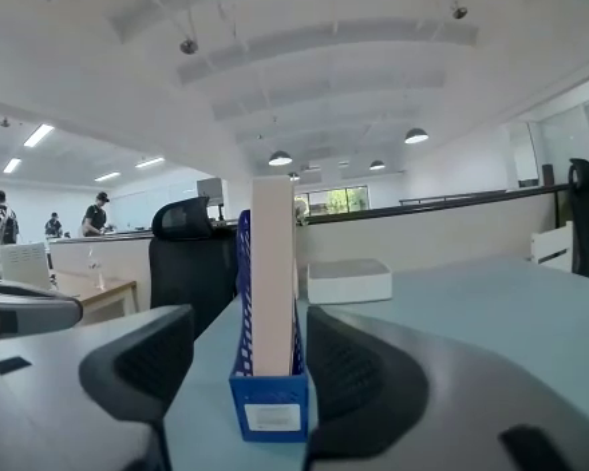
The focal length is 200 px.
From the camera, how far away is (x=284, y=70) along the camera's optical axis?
282.1 cm

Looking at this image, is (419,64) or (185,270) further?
(419,64)

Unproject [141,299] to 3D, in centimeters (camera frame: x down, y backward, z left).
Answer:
(38.7, -91.8, 83.7)

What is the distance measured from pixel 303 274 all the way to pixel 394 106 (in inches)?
193.57

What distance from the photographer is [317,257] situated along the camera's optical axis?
0.811 m

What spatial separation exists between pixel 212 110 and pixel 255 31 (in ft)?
6.764

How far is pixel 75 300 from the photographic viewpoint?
11.5cm

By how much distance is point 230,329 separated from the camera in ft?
1.613

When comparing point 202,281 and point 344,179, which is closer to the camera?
point 202,281

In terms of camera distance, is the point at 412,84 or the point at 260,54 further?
the point at 412,84

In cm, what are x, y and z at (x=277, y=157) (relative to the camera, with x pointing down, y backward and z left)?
(-165.8, -407.4, 32.1)

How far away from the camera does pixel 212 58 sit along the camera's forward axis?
2.261 meters

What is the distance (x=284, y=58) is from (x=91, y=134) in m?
3.081

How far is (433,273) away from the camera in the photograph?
0.737m

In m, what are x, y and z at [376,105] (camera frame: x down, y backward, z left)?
(-2.802, -3.905, -1.939)

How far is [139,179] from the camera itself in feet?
15.408

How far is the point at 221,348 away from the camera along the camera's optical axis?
41.0cm

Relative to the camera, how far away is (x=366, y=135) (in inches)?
199.47

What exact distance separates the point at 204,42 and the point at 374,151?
5349 millimetres

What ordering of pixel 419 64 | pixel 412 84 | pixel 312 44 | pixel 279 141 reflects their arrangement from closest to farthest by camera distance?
pixel 312 44
pixel 419 64
pixel 412 84
pixel 279 141

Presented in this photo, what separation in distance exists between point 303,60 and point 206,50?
158.2cm

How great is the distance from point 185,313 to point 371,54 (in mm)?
4149

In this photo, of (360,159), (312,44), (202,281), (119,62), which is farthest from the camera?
(360,159)
